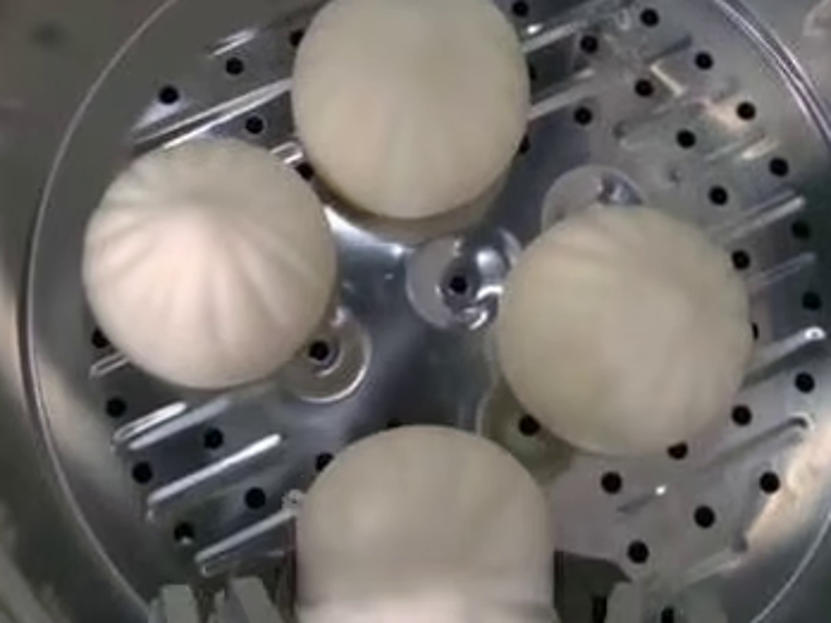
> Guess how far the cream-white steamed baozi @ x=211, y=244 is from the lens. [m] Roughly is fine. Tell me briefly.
Somewhere near 0.22 meters.
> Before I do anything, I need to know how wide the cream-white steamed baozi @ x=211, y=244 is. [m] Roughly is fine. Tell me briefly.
roughly 0.07 meters
